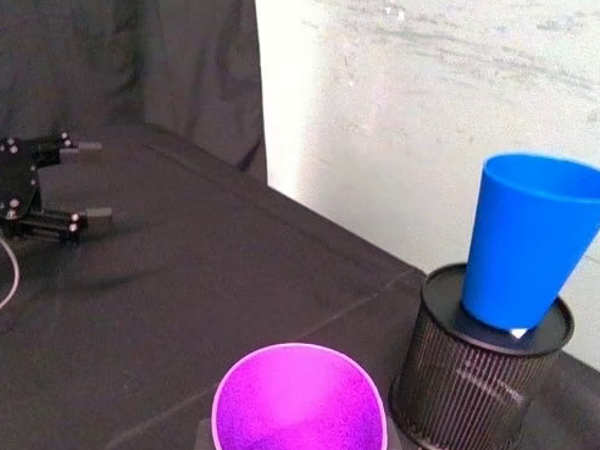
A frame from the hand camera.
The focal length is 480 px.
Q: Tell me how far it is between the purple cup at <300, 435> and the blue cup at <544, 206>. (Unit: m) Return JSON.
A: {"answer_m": 0.151}
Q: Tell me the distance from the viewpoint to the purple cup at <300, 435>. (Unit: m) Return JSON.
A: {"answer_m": 0.177}
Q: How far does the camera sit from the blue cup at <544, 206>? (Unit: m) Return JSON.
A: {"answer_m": 0.217}
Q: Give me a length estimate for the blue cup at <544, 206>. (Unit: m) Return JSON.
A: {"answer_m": 0.094}
